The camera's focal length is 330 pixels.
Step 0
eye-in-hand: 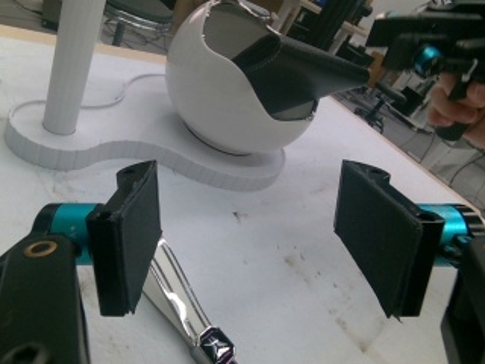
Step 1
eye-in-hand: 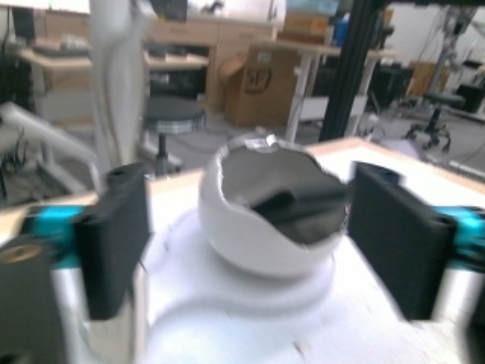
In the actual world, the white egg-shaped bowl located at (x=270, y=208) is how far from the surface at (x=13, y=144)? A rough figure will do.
2090 millimeters.
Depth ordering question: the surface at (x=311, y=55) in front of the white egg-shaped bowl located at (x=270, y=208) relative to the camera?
No.
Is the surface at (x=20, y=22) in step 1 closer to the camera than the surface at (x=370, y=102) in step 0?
Yes.
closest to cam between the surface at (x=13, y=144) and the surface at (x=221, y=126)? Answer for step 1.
The surface at (x=13, y=144).
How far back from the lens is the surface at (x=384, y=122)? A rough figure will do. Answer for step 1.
3548 millimeters.
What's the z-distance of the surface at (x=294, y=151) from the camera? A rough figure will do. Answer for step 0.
404 millimeters.
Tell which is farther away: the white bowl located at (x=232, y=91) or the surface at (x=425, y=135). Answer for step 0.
The surface at (x=425, y=135).
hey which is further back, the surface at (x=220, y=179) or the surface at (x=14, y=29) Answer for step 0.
The surface at (x=14, y=29).
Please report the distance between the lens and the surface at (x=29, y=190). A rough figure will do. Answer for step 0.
177 millimeters.
